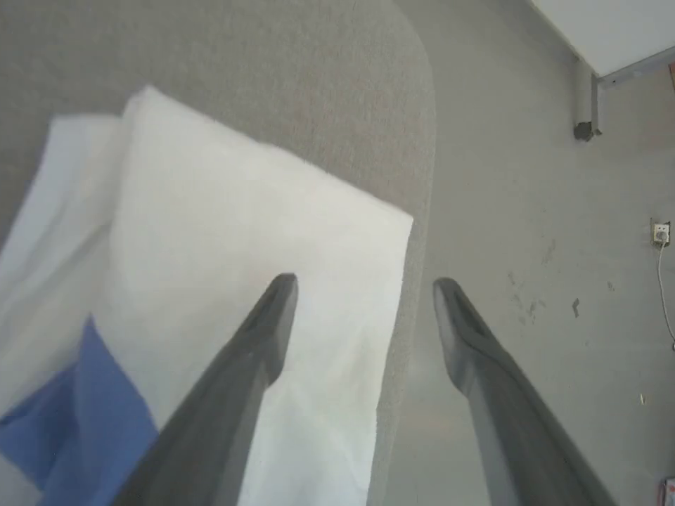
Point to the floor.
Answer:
[519,211]

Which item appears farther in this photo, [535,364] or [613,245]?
[613,245]

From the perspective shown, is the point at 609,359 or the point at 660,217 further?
the point at 660,217

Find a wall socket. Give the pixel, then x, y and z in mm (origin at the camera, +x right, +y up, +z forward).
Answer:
(659, 232), at (1547, 96, 1571)

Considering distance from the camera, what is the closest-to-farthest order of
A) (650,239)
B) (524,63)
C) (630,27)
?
1. (630,27)
2. (524,63)
3. (650,239)

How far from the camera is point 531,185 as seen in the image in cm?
103.2

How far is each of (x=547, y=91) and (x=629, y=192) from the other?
0.687 m

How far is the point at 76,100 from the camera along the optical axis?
0.141m

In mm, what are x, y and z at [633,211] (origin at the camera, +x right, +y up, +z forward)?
(1288, 179, 1431)

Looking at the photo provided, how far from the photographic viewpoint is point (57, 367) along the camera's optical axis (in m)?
0.131

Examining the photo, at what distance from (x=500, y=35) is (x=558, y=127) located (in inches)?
14.77

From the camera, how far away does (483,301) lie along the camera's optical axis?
86.8cm

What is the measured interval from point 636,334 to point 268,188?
5.677 ft

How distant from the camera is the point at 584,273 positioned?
3.772 ft

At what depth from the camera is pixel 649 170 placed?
5.206 feet

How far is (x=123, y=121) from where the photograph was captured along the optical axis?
15.0 centimetres

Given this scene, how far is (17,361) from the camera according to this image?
0.407ft

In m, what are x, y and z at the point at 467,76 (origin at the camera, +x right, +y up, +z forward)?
(0.349, 0.473, 0.911)

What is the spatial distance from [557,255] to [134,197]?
3.968 feet
